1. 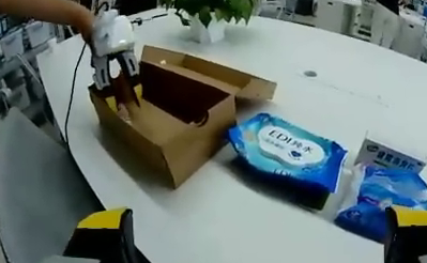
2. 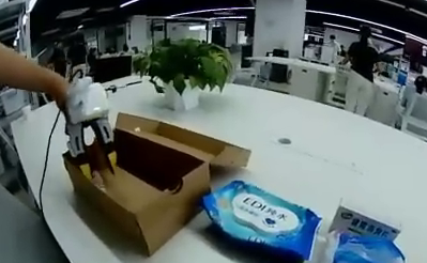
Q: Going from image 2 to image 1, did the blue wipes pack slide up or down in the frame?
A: Up
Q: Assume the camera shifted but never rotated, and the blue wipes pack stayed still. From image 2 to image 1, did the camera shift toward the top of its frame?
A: No
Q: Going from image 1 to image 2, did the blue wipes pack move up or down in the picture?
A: Down
